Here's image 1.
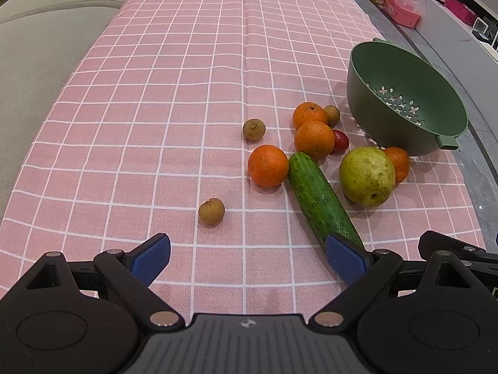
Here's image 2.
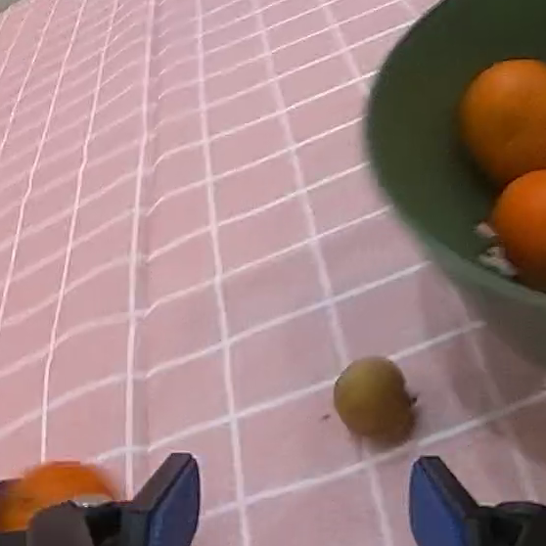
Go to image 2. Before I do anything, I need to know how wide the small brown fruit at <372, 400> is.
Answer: 24 millimeters.
